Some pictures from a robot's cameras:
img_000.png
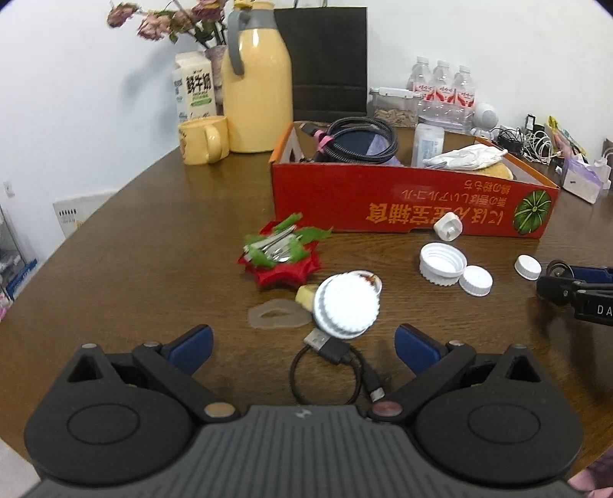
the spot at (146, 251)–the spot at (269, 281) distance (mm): 152
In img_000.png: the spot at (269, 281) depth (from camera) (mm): 196
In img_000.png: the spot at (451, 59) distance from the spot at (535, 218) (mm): 599
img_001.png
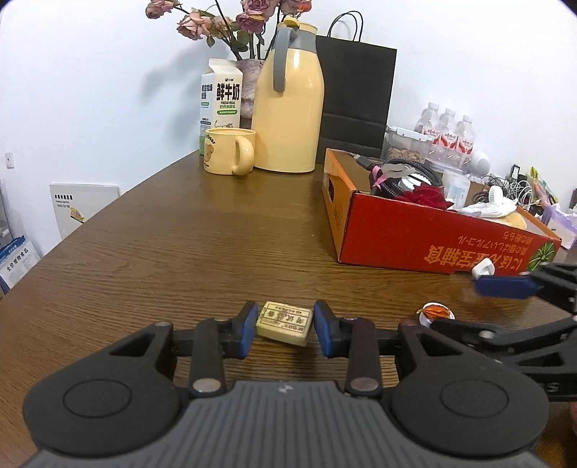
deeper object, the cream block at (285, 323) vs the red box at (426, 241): red box
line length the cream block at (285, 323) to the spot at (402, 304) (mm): 112
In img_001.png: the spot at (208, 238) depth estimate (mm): 264
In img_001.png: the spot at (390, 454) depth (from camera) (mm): 36
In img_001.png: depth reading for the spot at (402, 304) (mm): 205
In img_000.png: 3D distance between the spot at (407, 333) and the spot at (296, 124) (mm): 380
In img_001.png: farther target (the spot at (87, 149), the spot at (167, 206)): spot at (87, 149)
